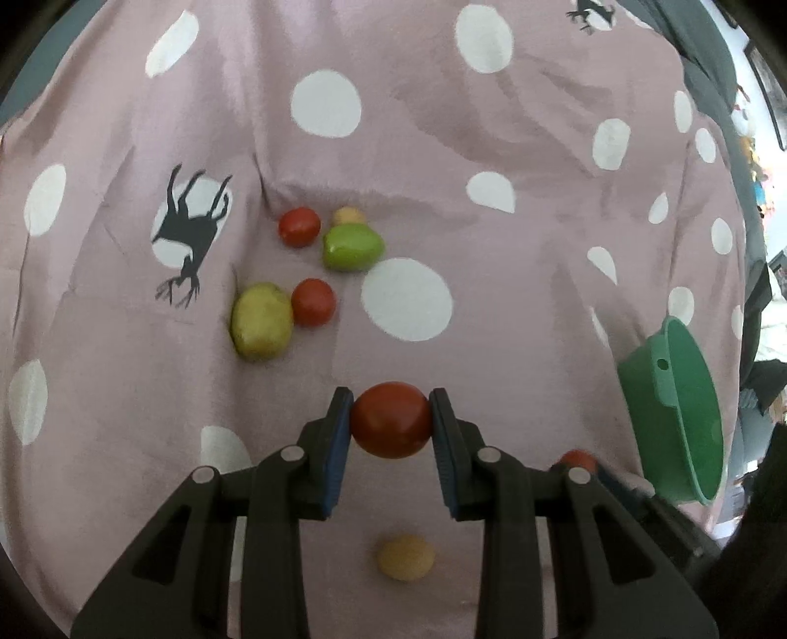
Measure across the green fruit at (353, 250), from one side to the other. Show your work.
Real span: about 3.2 cm
Opposite edges: (353, 223), (353, 270)
Span in pixels = 270 - 223 = 47 px
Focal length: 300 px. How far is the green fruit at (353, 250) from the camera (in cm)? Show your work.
Depth = focal length * real span / span in pixels = 300 * 3.2 / 47 = 20.4 cm
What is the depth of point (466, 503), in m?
0.07
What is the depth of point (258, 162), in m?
0.17
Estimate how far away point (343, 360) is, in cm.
17.3
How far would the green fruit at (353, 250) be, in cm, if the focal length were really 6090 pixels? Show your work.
Depth = focal length * real span / span in pixels = 6090 * 3.2 / 47 = 414.6 cm
